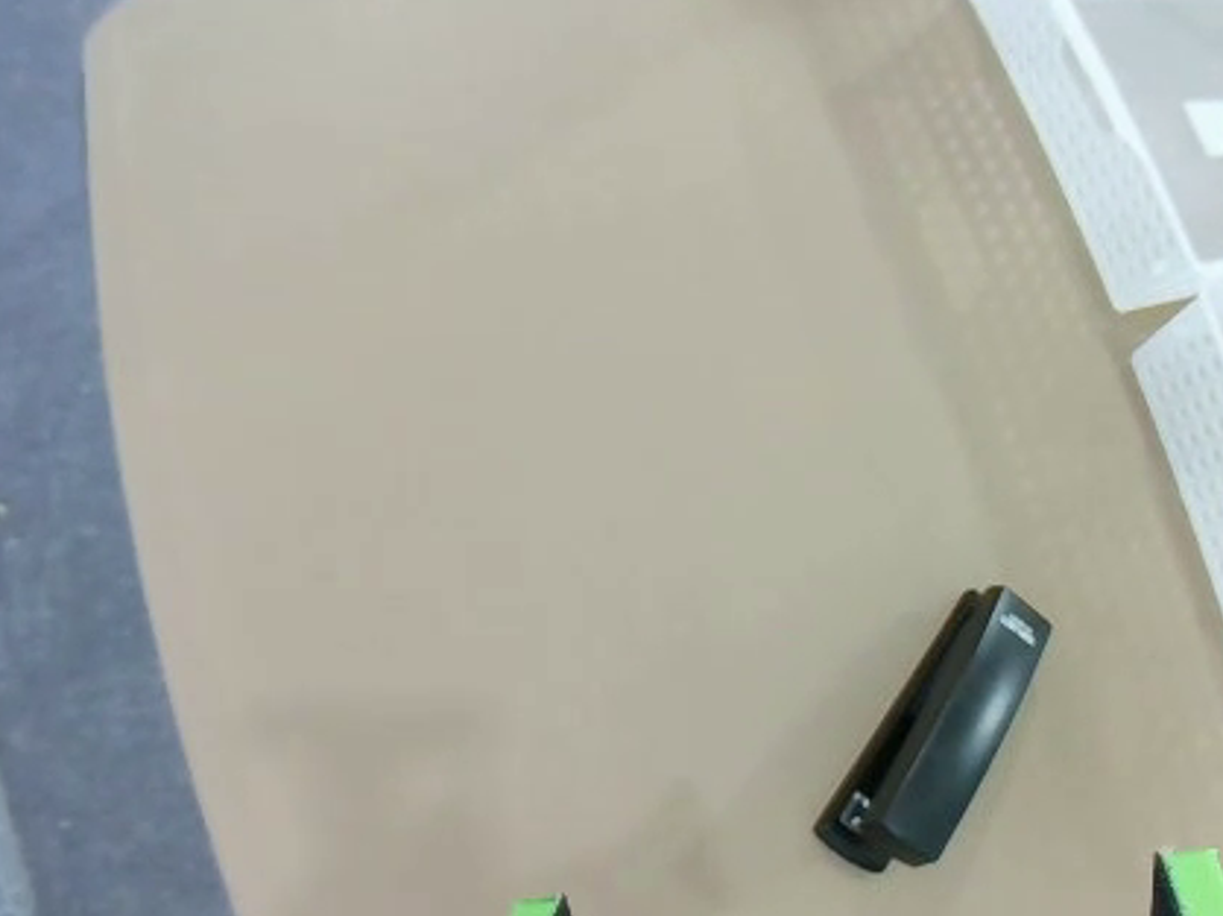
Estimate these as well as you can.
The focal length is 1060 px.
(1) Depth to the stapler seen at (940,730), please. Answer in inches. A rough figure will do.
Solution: It's roughly 15 in from the lens.
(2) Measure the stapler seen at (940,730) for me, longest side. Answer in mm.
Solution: Best guess, 120 mm.
